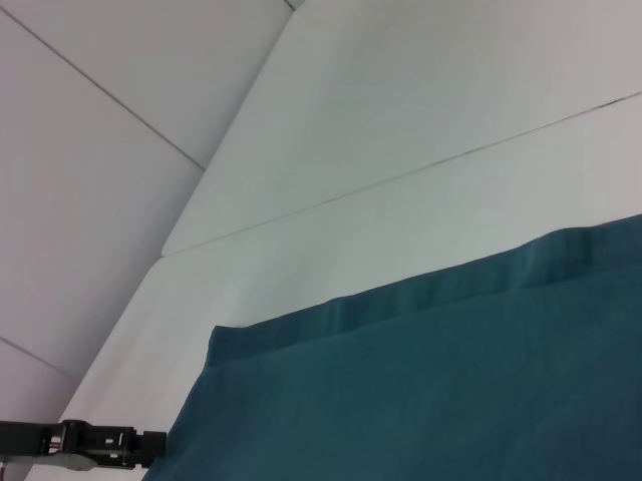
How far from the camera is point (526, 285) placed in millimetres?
355

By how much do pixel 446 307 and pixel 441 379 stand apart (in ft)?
0.171

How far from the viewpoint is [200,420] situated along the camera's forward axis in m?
0.517

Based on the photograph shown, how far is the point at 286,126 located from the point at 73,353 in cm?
45.2

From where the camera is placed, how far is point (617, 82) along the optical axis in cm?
40.4

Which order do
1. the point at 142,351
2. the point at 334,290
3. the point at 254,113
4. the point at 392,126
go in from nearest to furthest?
1. the point at 334,290
2. the point at 392,126
3. the point at 142,351
4. the point at 254,113

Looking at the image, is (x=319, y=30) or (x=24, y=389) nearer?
(x=24, y=389)

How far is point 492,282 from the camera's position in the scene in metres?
0.377

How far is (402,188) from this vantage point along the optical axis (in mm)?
523

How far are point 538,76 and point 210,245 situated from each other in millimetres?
466

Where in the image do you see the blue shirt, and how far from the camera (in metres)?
[451, 382], 0.352 metres

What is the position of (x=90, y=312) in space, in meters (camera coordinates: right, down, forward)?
(-0.352, 0.103, 0.913)

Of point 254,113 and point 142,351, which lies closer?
point 142,351

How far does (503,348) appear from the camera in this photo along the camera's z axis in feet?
1.116

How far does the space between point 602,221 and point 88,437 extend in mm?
429

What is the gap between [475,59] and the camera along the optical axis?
22.13 inches

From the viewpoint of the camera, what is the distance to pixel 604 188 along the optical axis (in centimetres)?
35.8

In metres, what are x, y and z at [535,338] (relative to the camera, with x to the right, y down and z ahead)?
(0.112, 0.051, 0.328)
